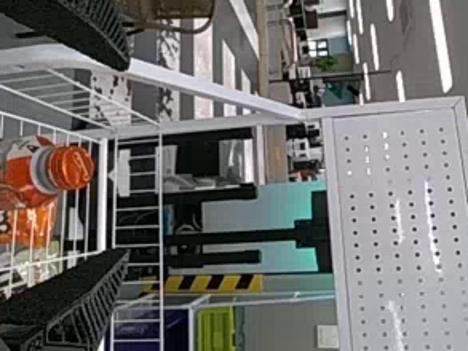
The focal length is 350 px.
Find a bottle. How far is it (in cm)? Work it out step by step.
Location: (29, 169)
Opposite edges: (33, 136), (37, 206)
Size in the image = √((37 − 33)² + (206 − 136)²) = 70 px
Actual size ≈ 6.1 cm
Depth = focal length × actual size ÷ size in the image = 350 × 6.1 ÷ 70 = 30.5 cm
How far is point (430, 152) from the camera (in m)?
0.453
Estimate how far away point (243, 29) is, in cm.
574.1
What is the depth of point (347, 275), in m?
0.447
